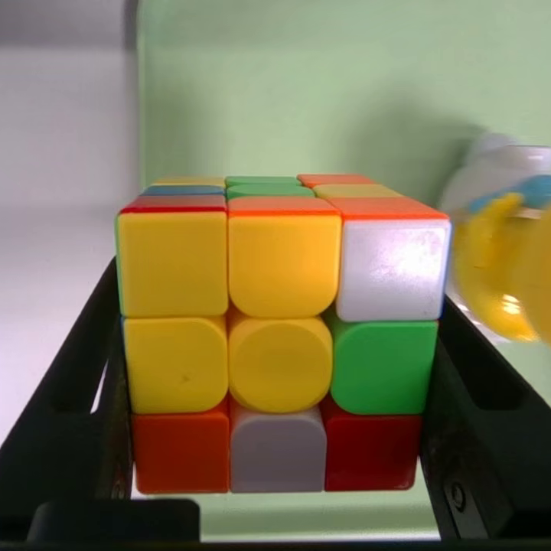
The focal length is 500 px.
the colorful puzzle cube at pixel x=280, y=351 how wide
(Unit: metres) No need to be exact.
0.02 m
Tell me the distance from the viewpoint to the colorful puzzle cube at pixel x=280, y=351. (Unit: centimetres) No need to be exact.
10 cm
